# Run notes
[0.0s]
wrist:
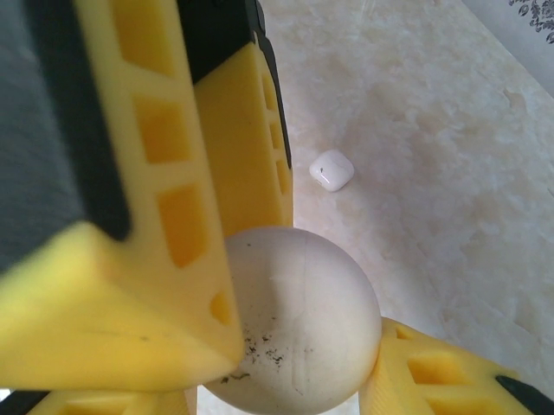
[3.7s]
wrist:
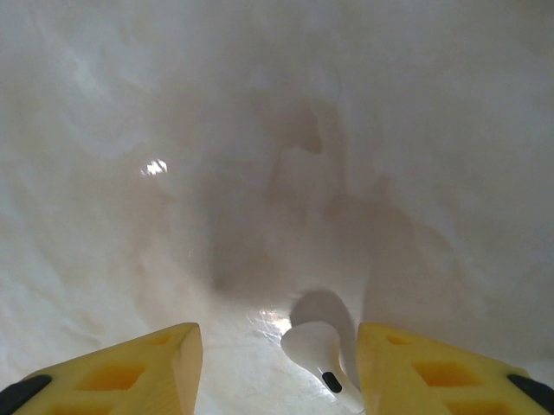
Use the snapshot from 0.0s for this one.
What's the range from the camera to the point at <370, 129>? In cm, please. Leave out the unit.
44.3

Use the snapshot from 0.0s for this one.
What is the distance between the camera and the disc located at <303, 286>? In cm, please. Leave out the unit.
6.9

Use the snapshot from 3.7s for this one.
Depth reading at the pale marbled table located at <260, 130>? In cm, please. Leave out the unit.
9.2

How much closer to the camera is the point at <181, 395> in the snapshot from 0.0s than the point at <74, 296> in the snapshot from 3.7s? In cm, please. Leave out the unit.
6.2

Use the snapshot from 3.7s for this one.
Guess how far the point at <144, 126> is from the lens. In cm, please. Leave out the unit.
9.9

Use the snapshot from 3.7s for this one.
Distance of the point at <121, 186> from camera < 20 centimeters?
Yes

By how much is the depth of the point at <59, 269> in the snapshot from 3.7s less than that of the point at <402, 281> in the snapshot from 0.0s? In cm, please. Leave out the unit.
24.4

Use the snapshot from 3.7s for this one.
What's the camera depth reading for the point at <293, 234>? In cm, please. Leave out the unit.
9.7

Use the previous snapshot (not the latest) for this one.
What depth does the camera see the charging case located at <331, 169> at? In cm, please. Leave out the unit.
38.9

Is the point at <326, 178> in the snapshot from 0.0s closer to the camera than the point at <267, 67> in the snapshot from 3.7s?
No

